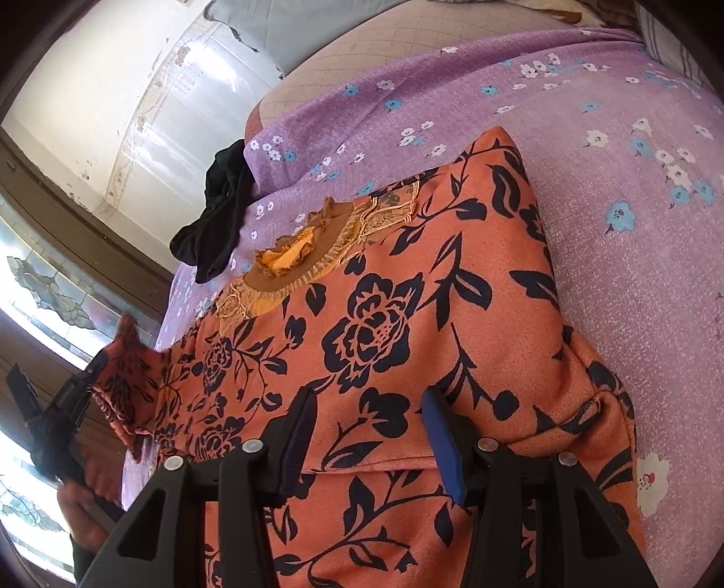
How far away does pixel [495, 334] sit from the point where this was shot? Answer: 102 millimeters.
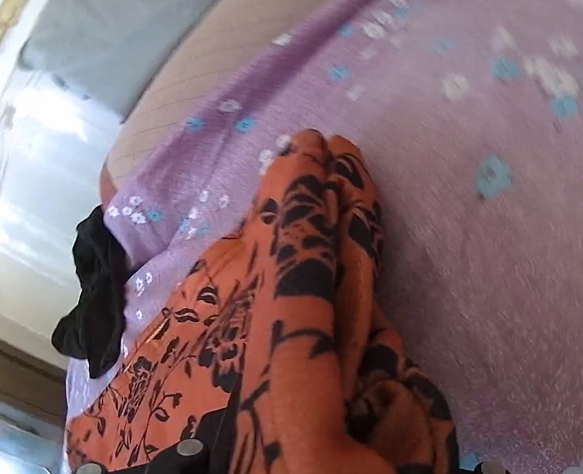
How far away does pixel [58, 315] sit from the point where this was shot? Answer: 1020 millimeters.
